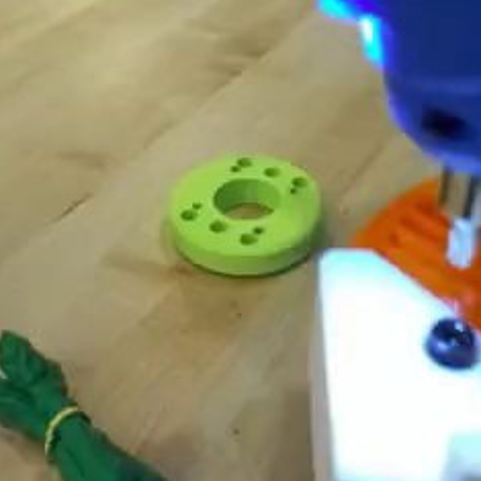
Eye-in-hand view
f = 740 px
From the image, the width of the bright green disc is estimated at 8.4 centimeters.
The range from the camera to the bright green disc is 44.2 centimeters.
